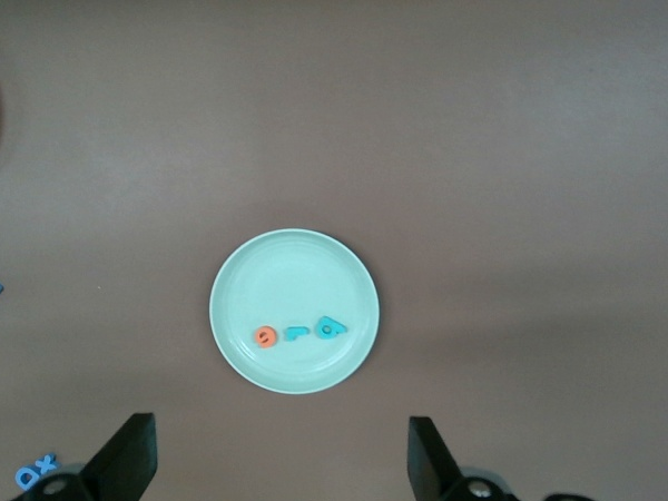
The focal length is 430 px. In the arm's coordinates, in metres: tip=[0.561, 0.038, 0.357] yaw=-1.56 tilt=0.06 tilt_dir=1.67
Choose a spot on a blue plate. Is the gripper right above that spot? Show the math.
Blue plate: at (293, 283)
Spot straight below the gripper: (321, 282)
Error right in the image ~ -0.033 m
Error up in the image ~ -0.001 m
Image right, in the arm's axes = (cos(yaw), sin(yaw)) = (cos(-1.56), sin(-1.56)) = (0.011, -1.000)
Image up, in the arm's axes = (-sin(yaw), cos(yaw)) = (1.000, 0.011)
Move = error right * image right + error up * image up = -0.033 * (0.011, -1.000) + (-0.001) * (1.000, 0.011) = (-0.001, 0.033) m
Target = tip + move = (0.561, 0.038) + (-0.001, 0.033) = (0.560, 0.071) m
Distance to move = sqrt((-0.001)**2 + 0.033**2) = 0.033 m
Lined up (within 0.02 m)? 0.033 >= 0.02, so no
